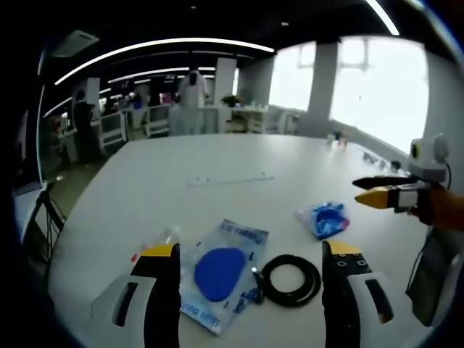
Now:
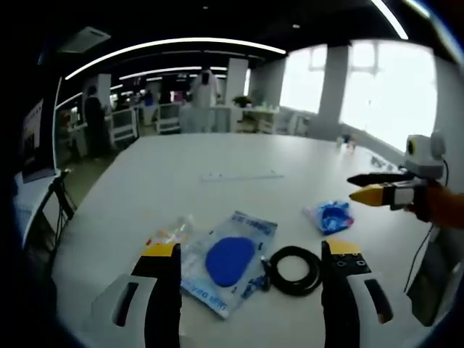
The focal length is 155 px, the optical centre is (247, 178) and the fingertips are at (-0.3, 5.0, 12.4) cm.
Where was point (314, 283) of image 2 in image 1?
[309, 293]
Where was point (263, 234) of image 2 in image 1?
[254, 243]
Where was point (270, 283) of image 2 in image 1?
[263, 296]
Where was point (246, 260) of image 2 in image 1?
[238, 272]
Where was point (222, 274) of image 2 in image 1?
[212, 288]
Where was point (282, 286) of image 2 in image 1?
[276, 298]
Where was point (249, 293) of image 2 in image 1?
[241, 308]
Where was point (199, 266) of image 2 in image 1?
[188, 280]
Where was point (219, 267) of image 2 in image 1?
[209, 280]
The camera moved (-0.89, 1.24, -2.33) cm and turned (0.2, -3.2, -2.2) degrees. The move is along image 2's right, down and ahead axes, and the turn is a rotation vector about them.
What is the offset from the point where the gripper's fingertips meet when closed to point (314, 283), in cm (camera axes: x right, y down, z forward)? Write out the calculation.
Match in image 1: (309, 293)
Lens distortion: too large to triangulate
Depth by eye ≈ 20.7 cm
Right of the camera ≈ 11.9 cm
Down from the camera ≈ 18.5 cm
From the fingertips = (right, down, depth) - fingertips = (11.9, 18.5, 20.7) - (-0.3, 5.0, 12.4) = (12.2, 13.5, 8.3) cm
If I closed now, would that point be between the fingertips? no
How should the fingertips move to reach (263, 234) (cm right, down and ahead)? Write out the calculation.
Match in image 1: (254, 243)
Lens distortion: too large to triangulate
Depth by eye ≈ 30.1 cm
Right of the camera ≈ 3.4 cm
Down from the camera ≈ 11.4 cm
From the fingertips = (right, down, depth) - fingertips = (3.4, 11.4, 30.1) - (-0.3, 5.0, 12.4) = (3.7, 6.4, 17.7) cm
If I closed now, would that point be between the fingertips? no
